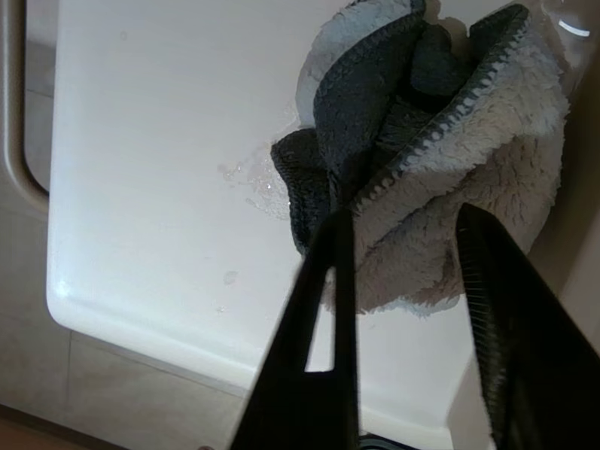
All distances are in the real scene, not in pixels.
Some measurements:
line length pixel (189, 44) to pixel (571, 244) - 7 in
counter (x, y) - (165, 157)
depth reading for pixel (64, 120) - 10 in
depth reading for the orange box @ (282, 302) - not visible
